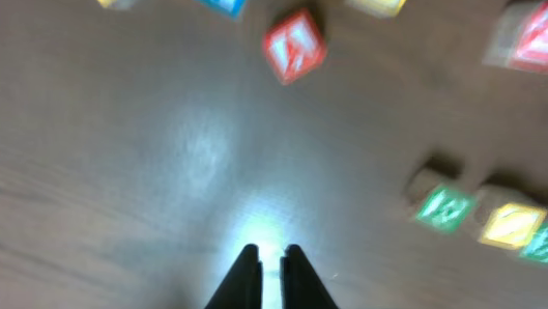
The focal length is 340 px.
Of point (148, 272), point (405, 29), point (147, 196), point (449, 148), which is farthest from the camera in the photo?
point (148, 272)

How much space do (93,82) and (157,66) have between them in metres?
0.051

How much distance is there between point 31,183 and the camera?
276 millimetres

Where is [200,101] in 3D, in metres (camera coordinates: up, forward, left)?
(0.039, 0.246, 0.054)

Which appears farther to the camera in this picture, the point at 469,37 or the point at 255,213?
the point at 255,213

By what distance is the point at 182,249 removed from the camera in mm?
294

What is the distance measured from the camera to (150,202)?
10.97 inches

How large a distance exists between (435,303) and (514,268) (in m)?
0.072

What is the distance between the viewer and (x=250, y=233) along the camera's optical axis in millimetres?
286

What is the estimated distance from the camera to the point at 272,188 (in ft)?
0.886

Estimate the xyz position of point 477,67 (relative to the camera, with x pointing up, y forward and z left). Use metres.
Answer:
(0.060, 0.232, -0.140)

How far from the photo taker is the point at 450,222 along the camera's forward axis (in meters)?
0.241

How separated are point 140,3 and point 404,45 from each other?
18.2 centimetres

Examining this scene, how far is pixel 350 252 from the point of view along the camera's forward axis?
0.948 feet

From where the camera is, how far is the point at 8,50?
0.779 ft

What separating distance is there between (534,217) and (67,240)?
371 millimetres

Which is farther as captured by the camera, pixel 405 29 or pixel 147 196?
pixel 147 196

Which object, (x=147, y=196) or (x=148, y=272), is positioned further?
(x=148, y=272)

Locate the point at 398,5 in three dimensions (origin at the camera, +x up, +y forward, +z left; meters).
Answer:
(0.086, 0.193, -0.072)

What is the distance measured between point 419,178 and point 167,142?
19.7cm

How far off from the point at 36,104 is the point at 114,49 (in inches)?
3.10

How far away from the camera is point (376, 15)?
0.222 m

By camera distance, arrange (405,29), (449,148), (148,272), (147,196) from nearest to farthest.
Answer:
(405,29) < (449,148) < (147,196) < (148,272)
